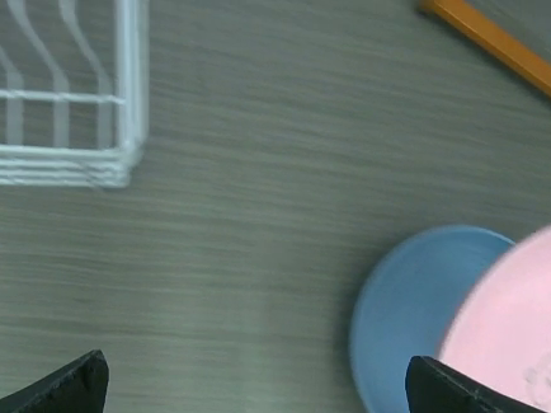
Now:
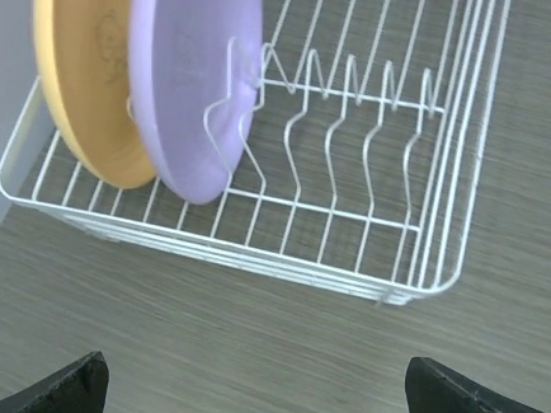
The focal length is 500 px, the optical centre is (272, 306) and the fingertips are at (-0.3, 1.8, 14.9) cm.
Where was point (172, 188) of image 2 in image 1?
out of view
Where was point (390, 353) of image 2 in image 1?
[123, 239]
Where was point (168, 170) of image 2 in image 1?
out of view
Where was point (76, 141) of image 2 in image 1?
out of view
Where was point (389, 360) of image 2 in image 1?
[123, 246]
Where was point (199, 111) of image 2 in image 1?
out of view
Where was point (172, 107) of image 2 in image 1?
out of view
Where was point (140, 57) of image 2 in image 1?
out of view
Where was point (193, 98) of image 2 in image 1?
out of view
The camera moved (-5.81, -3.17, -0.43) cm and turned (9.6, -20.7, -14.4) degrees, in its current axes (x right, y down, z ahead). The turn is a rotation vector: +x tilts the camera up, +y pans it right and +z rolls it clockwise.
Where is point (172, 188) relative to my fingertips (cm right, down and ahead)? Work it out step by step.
In image 1: out of view, so can't triangulate
Estimated depth ≈ 33.5 cm
Right of the camera = (x − centre x) × depth ÷ focal length = (172 − 272) × 33.5 ÷ 500 = -6.7 cm
Down from the camera = (y − centre y) × depth ÷ focal length = (188 − 306) × 33.5 ÷ 500 = -7.9 cm
Offset = (right, down, depth) − fingertips = (-6.7, -7.9, 33.5) − (-0.3, 1.8, 14.9) = (-6.4, -9.7, 18.6) cm
Between the fingers? no
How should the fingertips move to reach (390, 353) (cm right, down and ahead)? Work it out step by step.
In image 1: (123, 239)
Lens distortion: small
With the camera's turn undone = (123, 239) rotated by (-9.6, 20.7, 14.4) degrees = (317, 313)
Parallax in x = 317 − 390 = -73 px
Pixels from centre = 317 − 272 = 45 px
Depth = (focal length × move right − pixels from centre × move ahead) ÷ parallax = (500 × (-5.81) − 45 × (-0.43)) ÷ (-73) = (-2905 − (-19.35)) ÷ (-73) = -2885.65 ÷ (-73) = 39.5 cm
Right of the camera = (x − centre x) × depth ÷ focal length = (390 − 272) × 39.5 ÷ 500 = 9.3 cm
Down from the camera = (y − centre y) × depth ÷ focal length = (353 − 306) × 39.5 ÷ 500 = 3.7 cm
Offset = (right, down, depth) − fingertips = (9.3, 3.7, 39.5) − (-0.3, 1.8, 14.9) = (9.6, 1.9, 24.6) cm
Between the fingers? no
